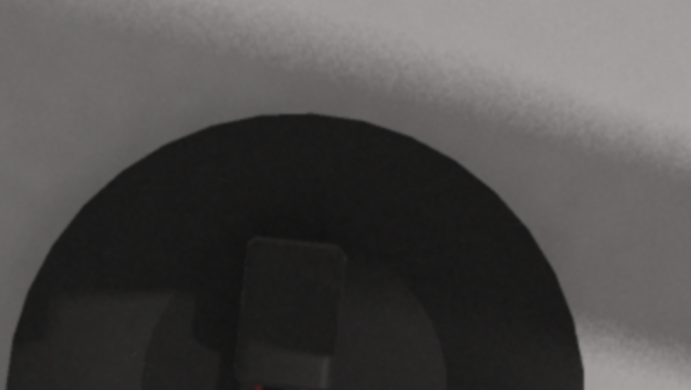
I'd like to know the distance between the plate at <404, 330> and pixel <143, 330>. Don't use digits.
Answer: Eight centimetres
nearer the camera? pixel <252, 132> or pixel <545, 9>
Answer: Pixel <252, 132>
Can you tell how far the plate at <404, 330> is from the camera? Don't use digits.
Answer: Nineteen centimetres
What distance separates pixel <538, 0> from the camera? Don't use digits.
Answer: Nineteen centimetres
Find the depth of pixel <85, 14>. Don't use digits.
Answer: Seventeen centimetres
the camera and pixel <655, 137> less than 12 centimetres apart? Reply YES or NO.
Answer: NO
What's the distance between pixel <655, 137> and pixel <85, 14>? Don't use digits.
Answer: Eighteen centimetres
